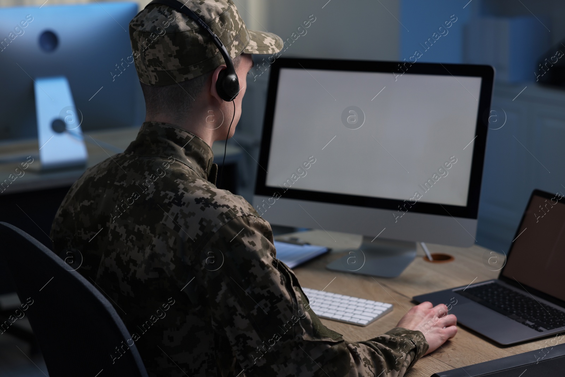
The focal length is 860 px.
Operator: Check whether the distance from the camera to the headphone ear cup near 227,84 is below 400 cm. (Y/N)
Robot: Y
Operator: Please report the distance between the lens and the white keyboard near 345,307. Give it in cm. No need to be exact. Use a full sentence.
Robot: The white keyboard near 345,307 appears at a camera distance of 198 cm.
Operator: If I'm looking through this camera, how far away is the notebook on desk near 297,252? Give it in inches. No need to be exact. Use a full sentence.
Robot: The notebook on desk near 297,252 sits 91 in from the camera.
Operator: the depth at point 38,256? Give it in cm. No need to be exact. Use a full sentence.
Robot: From the lens, point 38,256 is about 149 cm away.
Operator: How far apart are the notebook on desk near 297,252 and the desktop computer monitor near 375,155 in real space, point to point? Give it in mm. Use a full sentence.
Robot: The segment joining the notebook on desk near 297,252 and the desktop computer monitor near 375,155 has a length of 345 mm.
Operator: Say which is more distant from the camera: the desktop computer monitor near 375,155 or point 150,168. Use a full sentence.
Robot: Of the desktop computer monitor near 375,155 and point 150,168, the more distant from the viewpoint is the desktop computer monitor near 375,155.
